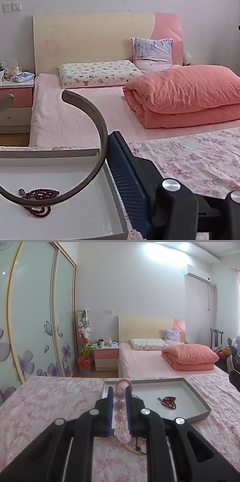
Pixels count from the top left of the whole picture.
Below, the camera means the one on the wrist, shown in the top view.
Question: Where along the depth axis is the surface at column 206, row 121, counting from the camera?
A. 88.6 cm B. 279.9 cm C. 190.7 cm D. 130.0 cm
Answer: D. 130.0 cm

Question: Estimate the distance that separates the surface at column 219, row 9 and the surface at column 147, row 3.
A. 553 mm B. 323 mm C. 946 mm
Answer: C. 946 mm

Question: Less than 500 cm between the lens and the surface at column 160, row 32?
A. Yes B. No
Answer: A. Yes

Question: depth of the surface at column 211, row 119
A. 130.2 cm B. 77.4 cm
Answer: A. 130.2 cm

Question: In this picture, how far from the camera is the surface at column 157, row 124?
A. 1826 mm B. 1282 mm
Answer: B. 1282 mm

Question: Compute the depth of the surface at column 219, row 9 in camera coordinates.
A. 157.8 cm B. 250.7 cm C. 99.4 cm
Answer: B. 250.7 cm

